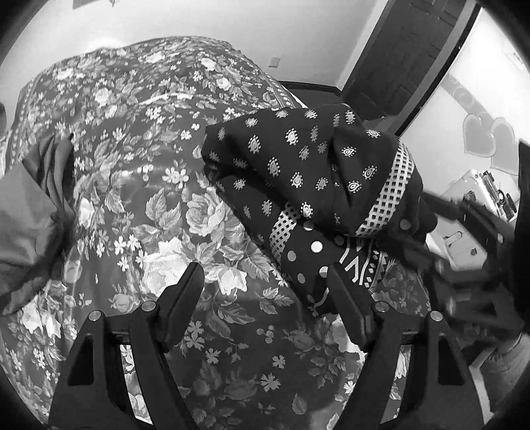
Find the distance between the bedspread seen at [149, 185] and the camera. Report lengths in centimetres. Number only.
18.5

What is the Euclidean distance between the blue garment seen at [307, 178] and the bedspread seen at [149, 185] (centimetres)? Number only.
15.7

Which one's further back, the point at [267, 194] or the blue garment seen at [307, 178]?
point at [267, 194]

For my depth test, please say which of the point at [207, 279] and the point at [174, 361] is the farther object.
point at [207, 279]

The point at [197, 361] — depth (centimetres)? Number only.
11.4

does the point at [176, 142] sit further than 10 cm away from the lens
yes

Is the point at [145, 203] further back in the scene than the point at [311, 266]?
yes

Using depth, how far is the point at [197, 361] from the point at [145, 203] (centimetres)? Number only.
15.2

